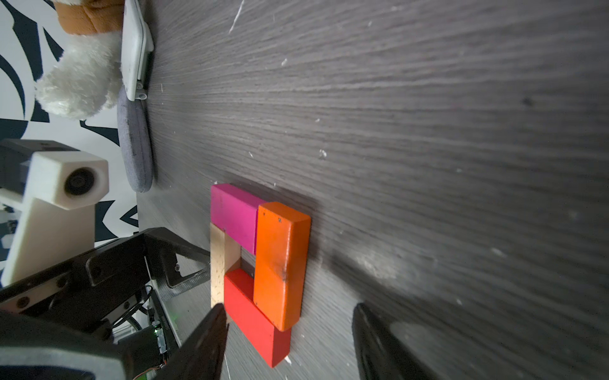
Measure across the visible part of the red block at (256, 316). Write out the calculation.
Actual span: about 6.4 cm
Opposite edges: (225, 275), (285, 356)
Span in the image = sqrt((285 - 225)^2 + (356 - 275)^2) = 101 px
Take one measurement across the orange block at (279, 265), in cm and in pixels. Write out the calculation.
Actual span: about 3.0 cm
Opposite edges: (255, 264), (305, 268)
Span in the image = sqrt((305 - 255)^2 + (268 - 264)^2) = 50 px
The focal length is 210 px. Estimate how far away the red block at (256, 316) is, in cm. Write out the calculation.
Distance = focal length * actual span / span in the image = 210 * 6.4 / 101 = 13.3 cm
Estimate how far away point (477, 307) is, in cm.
6.6
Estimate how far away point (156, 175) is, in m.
0.343
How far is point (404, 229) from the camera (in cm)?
7.9
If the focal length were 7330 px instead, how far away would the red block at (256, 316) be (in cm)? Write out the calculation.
Distance = focal length * actual span / span in the image = 7330 * 6.4 / 101 = 464.5 cm
